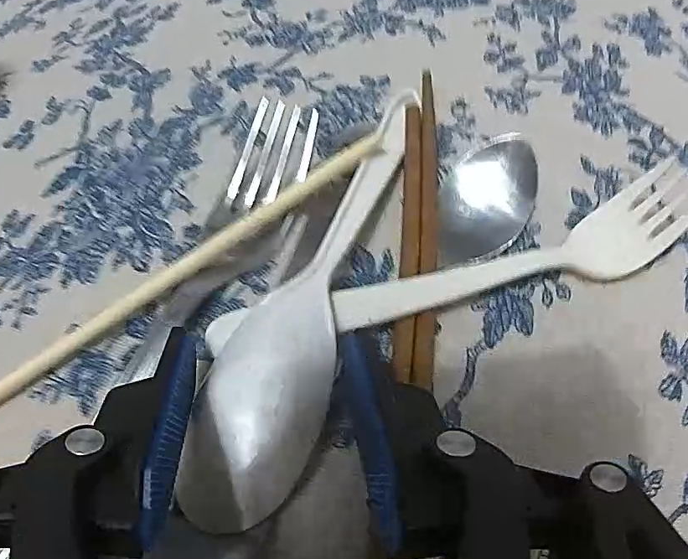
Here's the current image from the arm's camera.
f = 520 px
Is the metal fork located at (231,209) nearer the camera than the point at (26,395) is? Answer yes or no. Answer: no
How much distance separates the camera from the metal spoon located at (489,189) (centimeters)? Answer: That's 14.5 centimetres.
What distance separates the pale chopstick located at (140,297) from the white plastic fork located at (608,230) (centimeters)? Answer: ~14.7 centimetres
